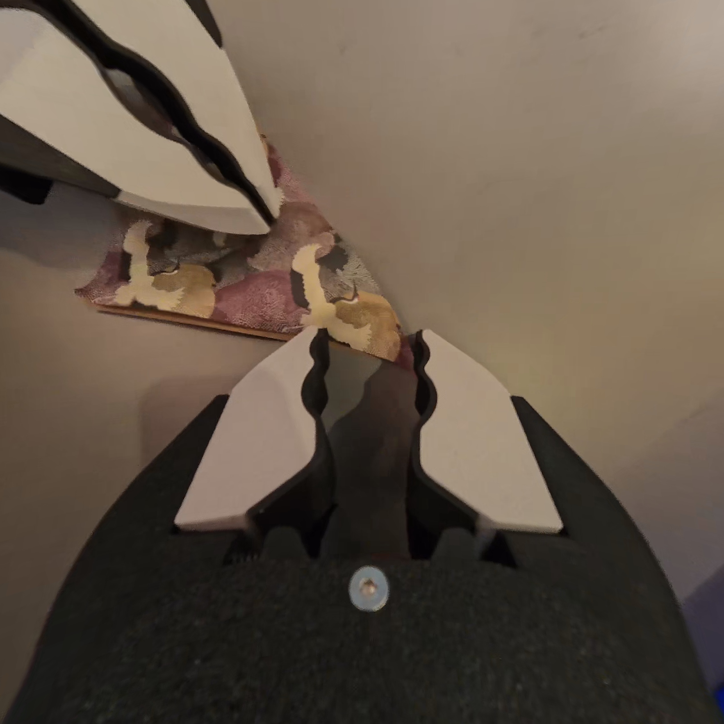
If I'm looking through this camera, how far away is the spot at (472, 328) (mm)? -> 146 mm, roughly.
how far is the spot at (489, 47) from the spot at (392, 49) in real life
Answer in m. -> Somewhere around 0.048 m.
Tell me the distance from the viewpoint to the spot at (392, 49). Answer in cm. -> It's about 16.3 cm away.
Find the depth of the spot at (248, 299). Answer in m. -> Estimated at 0.150 m.
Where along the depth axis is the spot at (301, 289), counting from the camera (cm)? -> 15.0 cm from the camera.
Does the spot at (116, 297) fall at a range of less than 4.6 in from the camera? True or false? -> false
